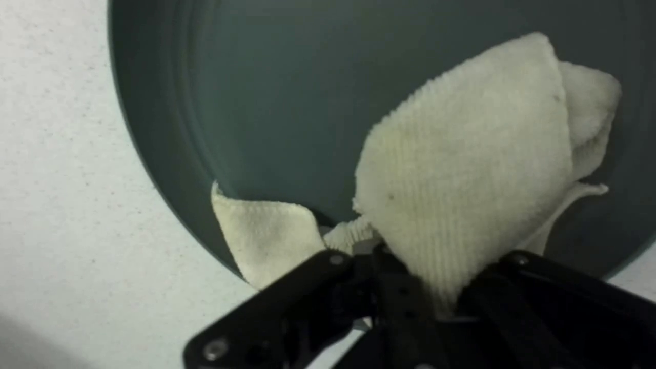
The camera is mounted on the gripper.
| the spot at pixel 337,283 camera distance | 11.3 cm |
| spatial distance the spot at pixel 337,283 to the spot at pixel 464,103 | 7.0 cm |
| the spot at pixel 35,199 distance from the spot at pixel 584,68 | 36.2 cm |
| the spot at pixel 464,103 depth (from camera) | 12.1 cm |
